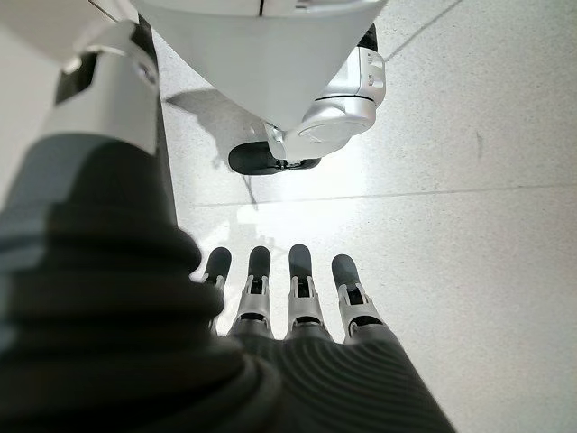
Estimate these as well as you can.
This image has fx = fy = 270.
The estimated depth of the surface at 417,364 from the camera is 23.5 in.
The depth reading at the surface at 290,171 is 21.2 in.
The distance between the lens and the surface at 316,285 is 22.8 in.
